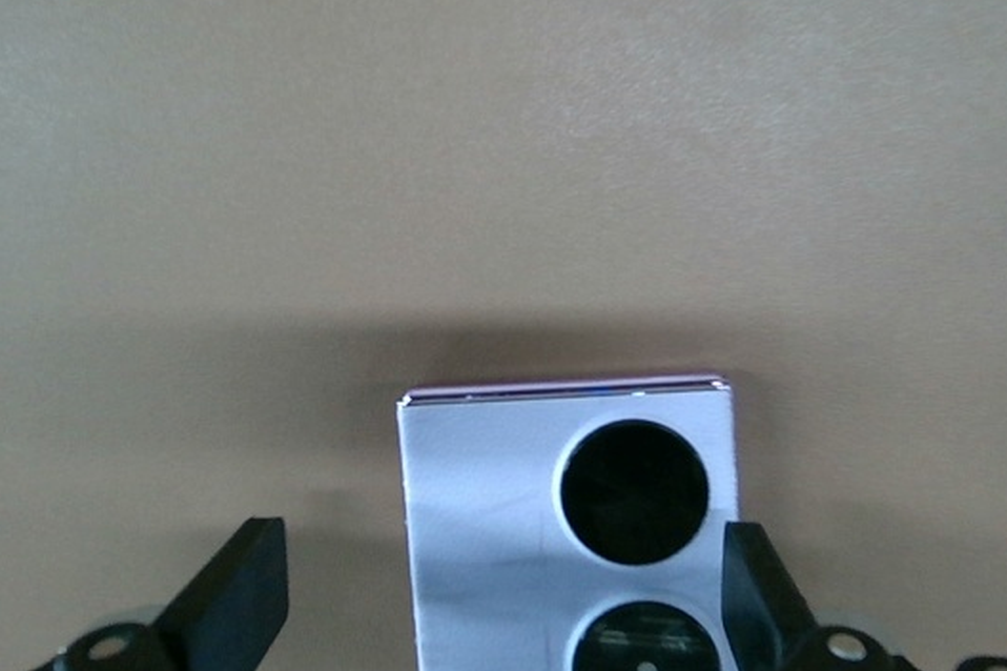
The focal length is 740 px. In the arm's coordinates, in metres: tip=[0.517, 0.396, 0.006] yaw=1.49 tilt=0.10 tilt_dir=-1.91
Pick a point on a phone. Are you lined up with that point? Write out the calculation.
Phone: at (489, 534)
Spot straight below the gripper: (506, 537)
Error right in the picture ≈ -0.003 m
Error up in the picture ≈ 0.003 m
Picture right, in the arm's axes = (cos(yaw), sin(yaw)) = (cos(1.49), sin(1.49)) = (0.081, 0.997)
Picture up, in the arm's axes = (-sin(yaw), cos(yaw)) = (-0.997, 0.081)
Move = error right × picture right + error up × picture up = -0.003 × (0.081, 0.997) + 0.003 × (-0.997, 0.081) = (-0.003, -0.003) m
New position = tip + move = (0.517, 0.396) + (-0.003, -0.003) = (0.514, 0.393) m
Distance to move = √((-0.003)² + (-0.003)²) = 0.004 m
Lined up (within 0.02 m)? 0.004 < 0.02, so yes
